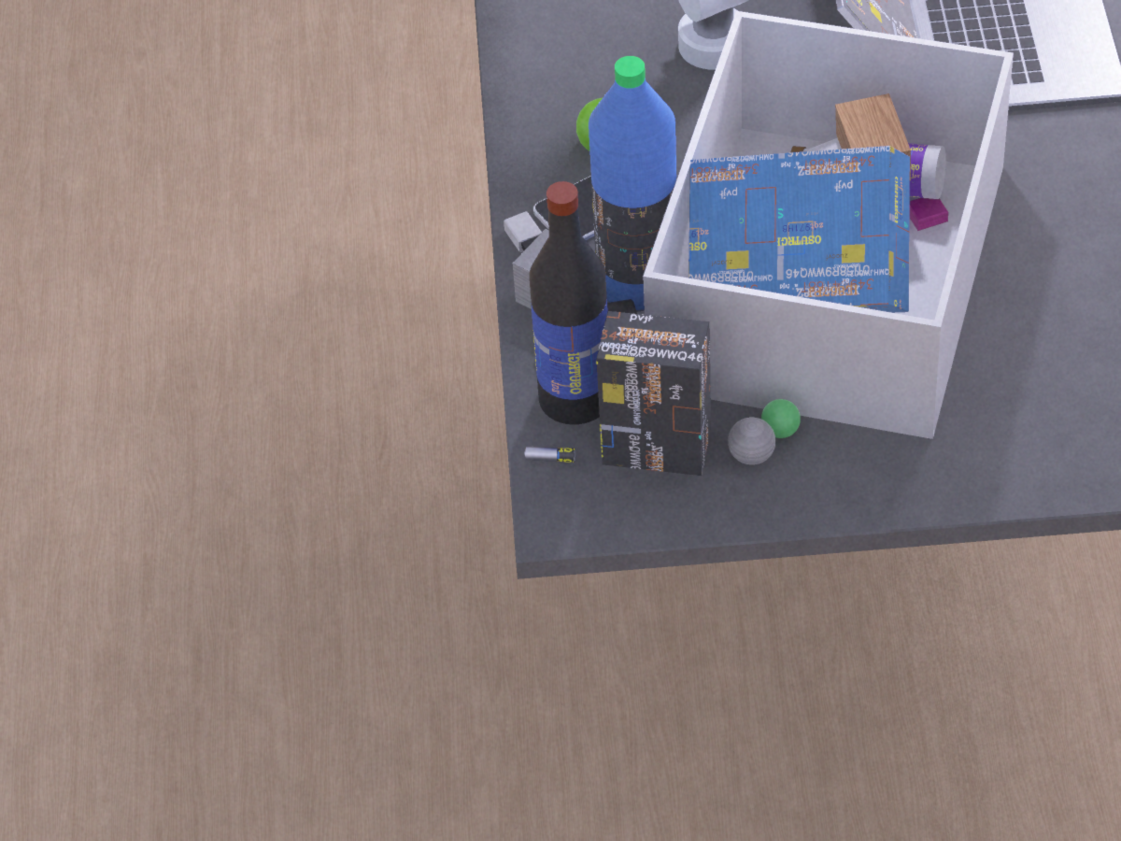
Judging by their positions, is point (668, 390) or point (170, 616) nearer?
point (668, 390)

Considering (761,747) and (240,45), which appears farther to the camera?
(240,45)

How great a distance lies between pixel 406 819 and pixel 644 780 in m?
0.30

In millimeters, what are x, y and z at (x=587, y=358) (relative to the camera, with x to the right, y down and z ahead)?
(27, -62, 3120)

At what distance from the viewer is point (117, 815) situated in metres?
3.88

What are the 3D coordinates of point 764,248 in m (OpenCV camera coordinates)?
(0.207, -0.175, 3.148)

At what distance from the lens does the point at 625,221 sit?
3193mm

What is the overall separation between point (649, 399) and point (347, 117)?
67.56 inches

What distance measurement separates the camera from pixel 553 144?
3461 millimetres

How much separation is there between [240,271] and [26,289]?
309mm

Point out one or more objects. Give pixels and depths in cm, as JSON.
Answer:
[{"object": "ball", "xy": [782, 417], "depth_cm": 314.0}]

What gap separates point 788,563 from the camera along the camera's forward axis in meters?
4.09

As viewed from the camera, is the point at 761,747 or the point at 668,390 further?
the point at 761,747

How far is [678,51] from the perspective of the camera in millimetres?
3549

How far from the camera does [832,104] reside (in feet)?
11.13

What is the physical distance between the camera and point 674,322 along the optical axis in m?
3.06

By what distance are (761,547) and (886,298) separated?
276mm

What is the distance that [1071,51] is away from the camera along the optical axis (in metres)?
3.50
